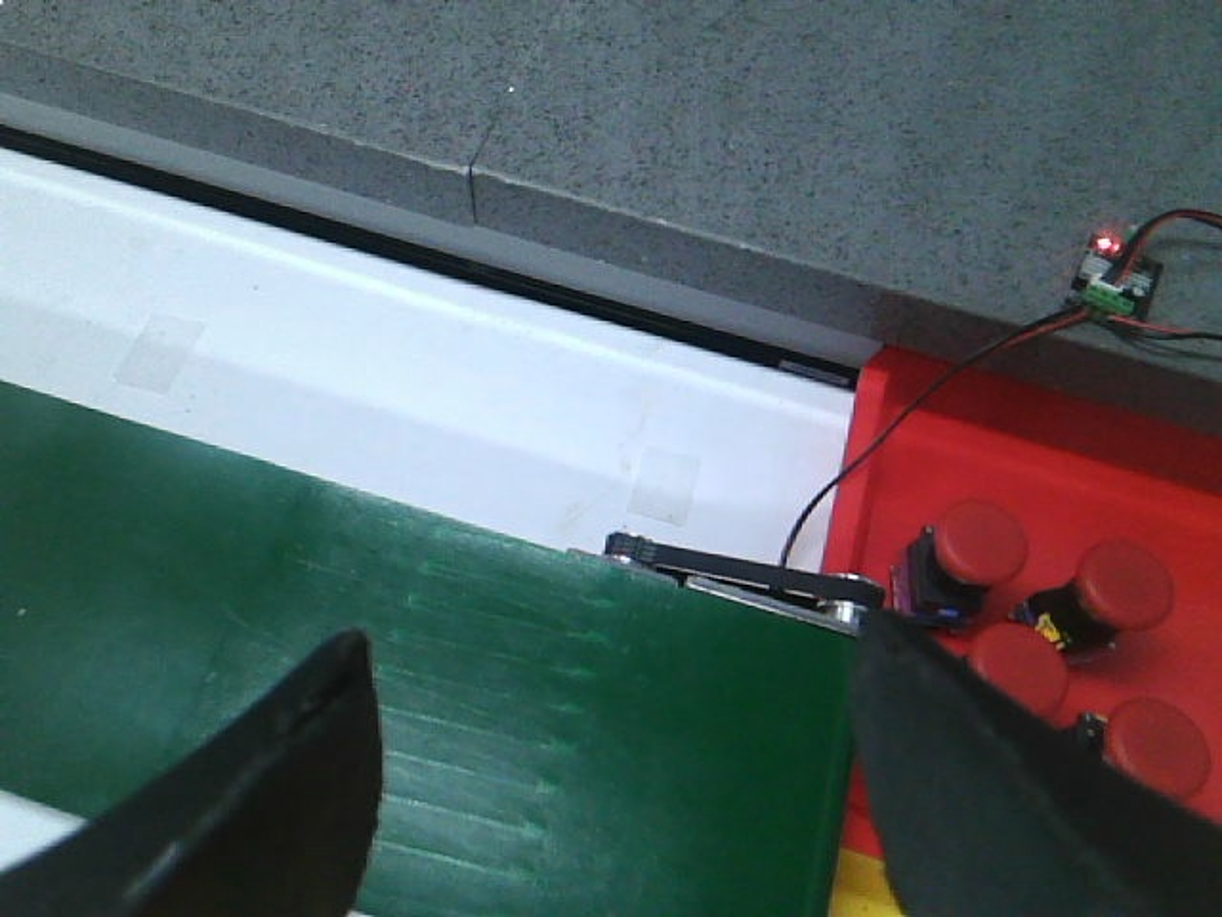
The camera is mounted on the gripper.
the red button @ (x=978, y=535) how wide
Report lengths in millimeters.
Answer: Best guess: 37 millimeters.
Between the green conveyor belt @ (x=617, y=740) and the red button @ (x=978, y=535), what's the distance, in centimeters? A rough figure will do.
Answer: ~17 centimeters
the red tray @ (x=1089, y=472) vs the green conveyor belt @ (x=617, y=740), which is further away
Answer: The red tray, I'd say.
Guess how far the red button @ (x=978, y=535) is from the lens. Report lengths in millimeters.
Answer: Around 386 millimeters.
